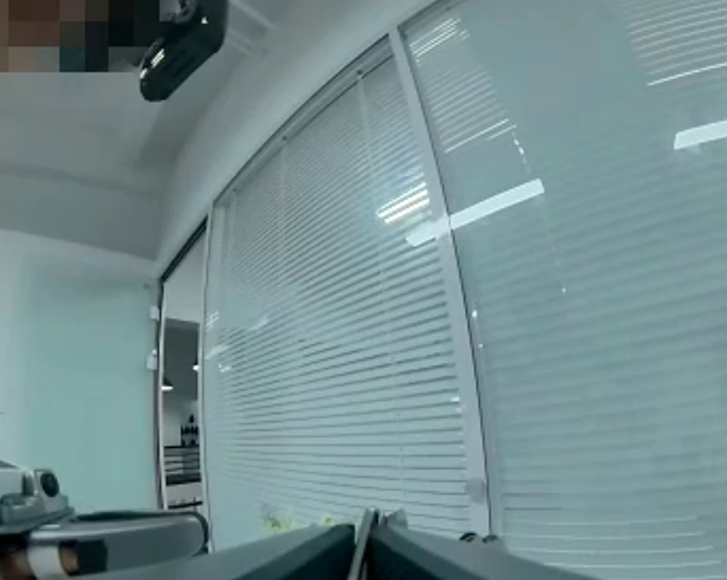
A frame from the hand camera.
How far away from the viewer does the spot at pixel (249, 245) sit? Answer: 1186 mm.
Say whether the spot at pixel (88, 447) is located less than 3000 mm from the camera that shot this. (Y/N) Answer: Y.
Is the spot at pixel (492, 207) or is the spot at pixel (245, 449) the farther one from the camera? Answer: The spot at pixel (245, 449).
